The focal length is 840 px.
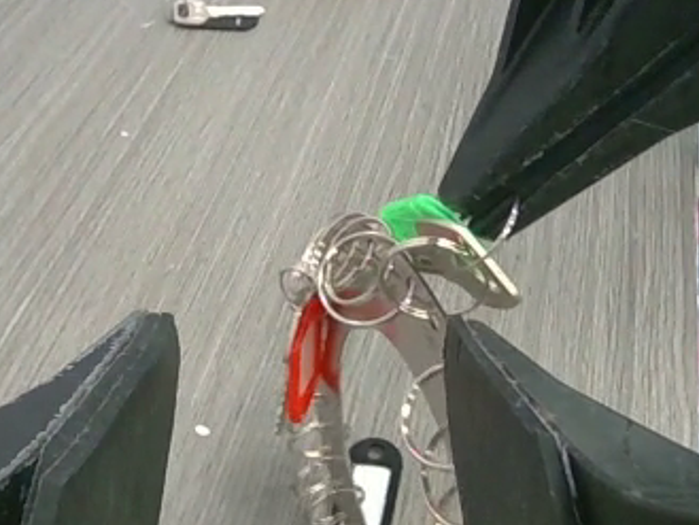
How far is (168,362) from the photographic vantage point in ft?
0.458

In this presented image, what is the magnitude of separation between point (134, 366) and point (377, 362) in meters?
0.234

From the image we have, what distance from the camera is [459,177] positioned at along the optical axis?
0.160 meters

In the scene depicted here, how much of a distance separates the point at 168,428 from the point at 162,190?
26.7 centimetres

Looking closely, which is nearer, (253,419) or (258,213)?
(253,419)

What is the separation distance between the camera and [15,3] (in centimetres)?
47.9

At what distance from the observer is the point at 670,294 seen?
384 mm

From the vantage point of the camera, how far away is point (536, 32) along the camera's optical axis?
0.533 ft

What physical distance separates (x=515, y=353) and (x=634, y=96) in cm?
4.8

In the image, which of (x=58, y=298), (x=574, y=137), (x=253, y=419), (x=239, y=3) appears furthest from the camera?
(x=239, y=3)

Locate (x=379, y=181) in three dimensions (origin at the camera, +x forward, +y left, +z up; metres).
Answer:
(0.412, -0.015, 0.040)

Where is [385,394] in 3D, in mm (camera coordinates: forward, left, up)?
(335, -14, -52)

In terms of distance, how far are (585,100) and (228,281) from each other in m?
0.245

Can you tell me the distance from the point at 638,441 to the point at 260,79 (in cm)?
39.1

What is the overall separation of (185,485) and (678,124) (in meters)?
0.225

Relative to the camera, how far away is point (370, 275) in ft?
0.571

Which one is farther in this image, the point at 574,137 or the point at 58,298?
the point at 58,298

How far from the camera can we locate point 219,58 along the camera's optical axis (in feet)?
1.518

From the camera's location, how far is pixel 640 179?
17.04 inches

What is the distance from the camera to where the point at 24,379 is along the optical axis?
32.2 cm

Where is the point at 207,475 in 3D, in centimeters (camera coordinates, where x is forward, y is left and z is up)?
(30.6, 5.2, -7.7)

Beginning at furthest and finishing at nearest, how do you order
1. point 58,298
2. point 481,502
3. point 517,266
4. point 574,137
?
1. point 517,266
2. point 58,298
3. point 574,137
4. point 481,502

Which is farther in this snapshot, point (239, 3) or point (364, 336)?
point (239, 3)
